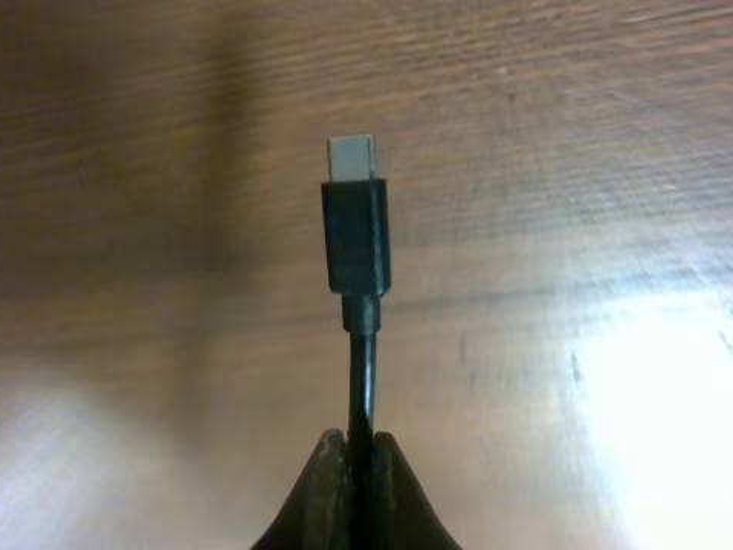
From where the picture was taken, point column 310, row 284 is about 127 mm away.
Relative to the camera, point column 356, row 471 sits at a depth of 87 mm.
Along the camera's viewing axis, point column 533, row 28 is 106 mm out.
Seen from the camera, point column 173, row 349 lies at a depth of 133 mm.
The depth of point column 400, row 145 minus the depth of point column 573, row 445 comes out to -33 mm.
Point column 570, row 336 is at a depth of 133 mm.
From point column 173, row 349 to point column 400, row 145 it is 80 mm.
